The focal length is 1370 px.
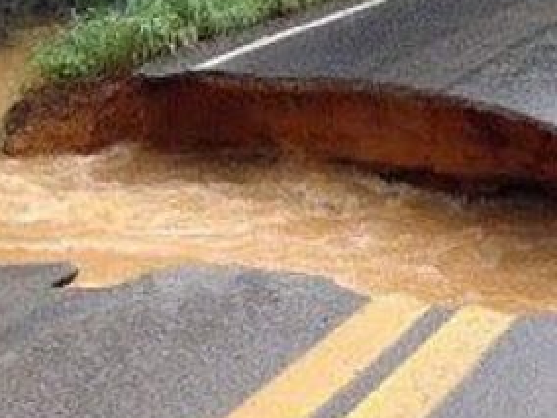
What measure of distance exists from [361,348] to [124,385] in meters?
0.68

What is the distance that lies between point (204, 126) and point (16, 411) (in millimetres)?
4381

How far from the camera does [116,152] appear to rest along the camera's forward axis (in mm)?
7947

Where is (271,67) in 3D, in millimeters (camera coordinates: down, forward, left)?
(-825, 7979, 41)

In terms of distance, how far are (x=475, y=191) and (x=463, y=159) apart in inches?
7.5

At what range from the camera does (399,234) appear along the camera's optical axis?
6.30m

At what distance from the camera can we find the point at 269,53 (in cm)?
849

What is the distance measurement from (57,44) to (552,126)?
3.99 m

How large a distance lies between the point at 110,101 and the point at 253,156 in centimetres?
109

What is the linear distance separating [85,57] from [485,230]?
3.31 metres

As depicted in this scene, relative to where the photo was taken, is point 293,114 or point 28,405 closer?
point 28,405

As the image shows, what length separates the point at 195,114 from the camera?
795 cm

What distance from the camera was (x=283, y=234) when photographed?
6.22m

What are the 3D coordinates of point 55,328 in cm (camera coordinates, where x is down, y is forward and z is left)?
(37, 425, 69)

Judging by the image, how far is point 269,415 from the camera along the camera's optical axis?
3.52 metres

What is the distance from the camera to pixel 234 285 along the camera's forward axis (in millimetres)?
4530

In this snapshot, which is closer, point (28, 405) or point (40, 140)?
point (28, 405)

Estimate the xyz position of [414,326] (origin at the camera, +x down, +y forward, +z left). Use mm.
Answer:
(342, 4077, -399)

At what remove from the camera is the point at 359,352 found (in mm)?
3902

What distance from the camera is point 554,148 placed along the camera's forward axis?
6.39m
